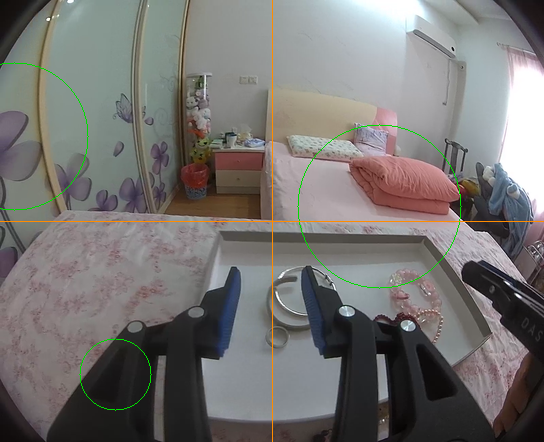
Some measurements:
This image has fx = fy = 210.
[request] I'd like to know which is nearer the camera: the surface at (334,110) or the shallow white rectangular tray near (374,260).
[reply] The shallow white rectangular tray near (374,260)
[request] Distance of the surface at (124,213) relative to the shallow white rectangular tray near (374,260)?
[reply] 44.0 centimeters
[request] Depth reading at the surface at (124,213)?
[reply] 33.0 centimeters
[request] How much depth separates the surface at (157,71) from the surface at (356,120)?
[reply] 76.8 centimeters
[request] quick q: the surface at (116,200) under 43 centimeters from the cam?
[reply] No
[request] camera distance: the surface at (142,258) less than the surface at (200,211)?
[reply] Yes
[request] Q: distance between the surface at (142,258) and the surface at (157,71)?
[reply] 169.4 centimeters
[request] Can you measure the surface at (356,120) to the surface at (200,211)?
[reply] 182.9 centimeters
